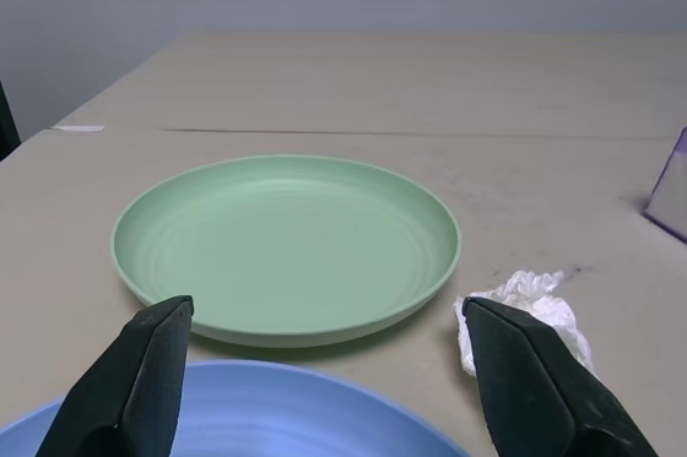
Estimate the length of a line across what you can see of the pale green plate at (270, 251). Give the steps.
Real span ≈ 18.8 cm
Opposite edges: (113, 251), (459, 251)
Span in pixels = 459 - 113 = 346 px
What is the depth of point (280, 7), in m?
1.006
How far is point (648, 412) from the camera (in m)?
0.202
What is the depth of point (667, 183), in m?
0.318
